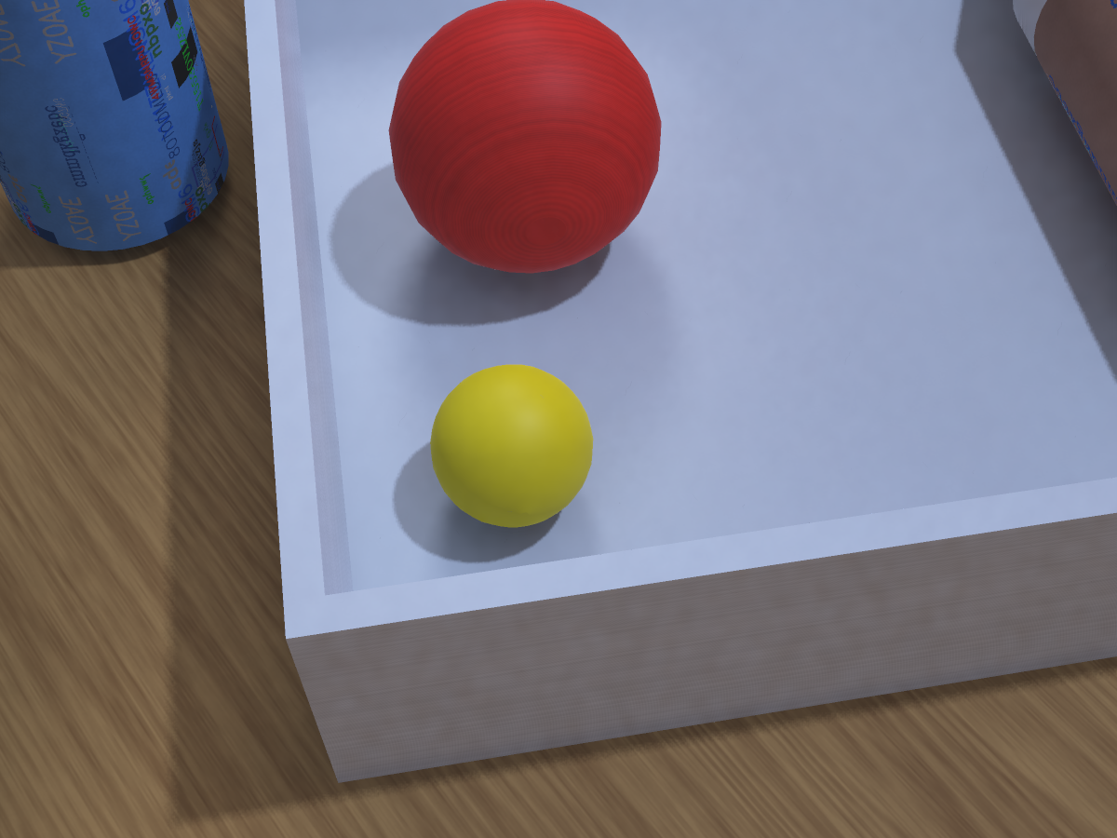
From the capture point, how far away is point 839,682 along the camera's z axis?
1.043 ft

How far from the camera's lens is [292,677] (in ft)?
1.08

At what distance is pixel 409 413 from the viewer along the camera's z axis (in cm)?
37.0

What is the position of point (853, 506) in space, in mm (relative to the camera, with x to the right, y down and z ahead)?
(75, 22, 355)

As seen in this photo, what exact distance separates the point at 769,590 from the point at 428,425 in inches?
4.97

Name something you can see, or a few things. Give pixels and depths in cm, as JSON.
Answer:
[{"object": "ball", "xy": [511, 445], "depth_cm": 32.1}]

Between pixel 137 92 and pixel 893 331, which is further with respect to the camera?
pixel 893 331

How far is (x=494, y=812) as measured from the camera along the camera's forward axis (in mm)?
313

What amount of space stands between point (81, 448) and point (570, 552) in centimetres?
13.3

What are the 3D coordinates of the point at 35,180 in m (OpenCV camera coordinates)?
(-0.142, -0.065, 0.377)

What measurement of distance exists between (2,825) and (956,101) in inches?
13.35

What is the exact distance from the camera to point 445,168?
0.35 meters

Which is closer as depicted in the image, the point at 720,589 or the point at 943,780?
the point at 720,589

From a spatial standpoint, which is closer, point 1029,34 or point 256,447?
point 256,447

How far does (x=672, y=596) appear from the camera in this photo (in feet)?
0.88

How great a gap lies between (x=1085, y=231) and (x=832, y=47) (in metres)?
0.10

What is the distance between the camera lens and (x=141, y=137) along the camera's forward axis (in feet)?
1.22

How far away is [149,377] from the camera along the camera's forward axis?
38.1 centimetres
